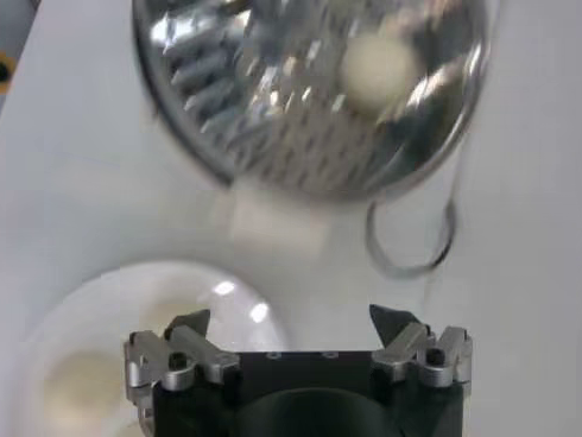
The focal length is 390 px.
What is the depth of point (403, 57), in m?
0.343
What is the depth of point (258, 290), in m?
0.501
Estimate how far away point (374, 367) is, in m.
0.153
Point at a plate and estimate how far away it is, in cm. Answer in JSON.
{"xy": [95, 322], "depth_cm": 43.0}
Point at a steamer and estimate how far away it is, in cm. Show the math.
Pixel: (284, 120)
Edges: (177, 137), (460, 137)
Size in pixels = 460 - 177 = 283 px
Physical size ~ 23.8 cm
Depth = focal length * physical size / size in pixels = 390 * 23.8 / 283 = 32.8 cm
